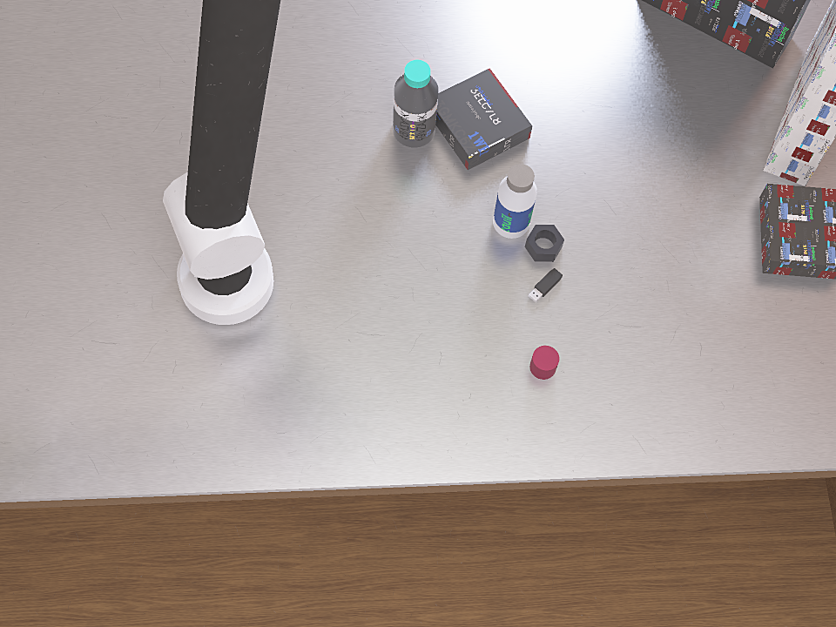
Q: Width of the bottle at pixel 415,105 greater than 0.02 m?
1) No
2) Yes
A: 2
Q: 0.03 m wide hole, the nut at pixel 548,234 pass or not
1) Yes
2) No
A: 2
